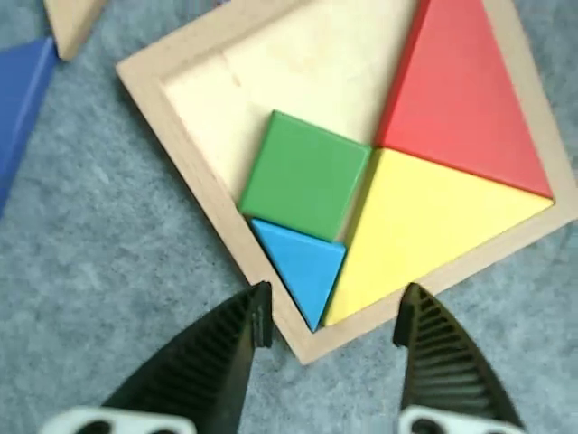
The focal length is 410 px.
Input: False or true: from the camera, it is false that the light blue triangle seen at (305, 261) is right of the yellow triangle seen at (428, 212)?
Output: true
Input: Picture this frame reflected across its horizontal center line. On which side of the dark blue triangle seen at (27, 65), right or left, does the red triangle seen at (452, 113) land?
Output: right
Input: With y measured upward from the image's bottom edge, is the y of the light blue triangle seen at (305, 261) greater than the y of the dark blue triangle seen at (27, 65)?
Output: no
Input: Splitting the picture with one vertical line so the light blue triangle seen at (305, 261) and the dark blue triangle seen at (27, 65) land on different sides, which side gets the light blue triangle seen at (305, 261): right or left?
Output: right
